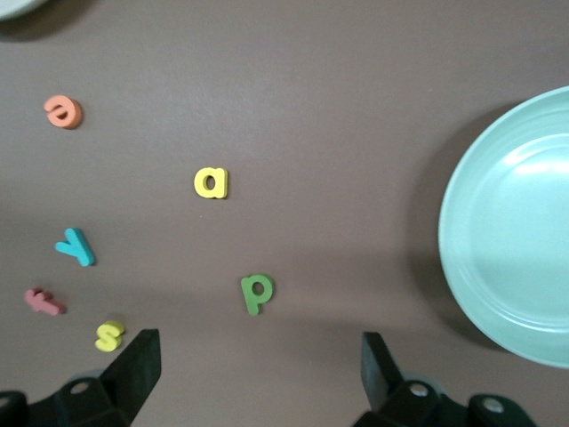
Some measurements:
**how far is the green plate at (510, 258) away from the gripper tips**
The separation between the fingertips and the green plate at (510, 258) measures 0.208 meters.

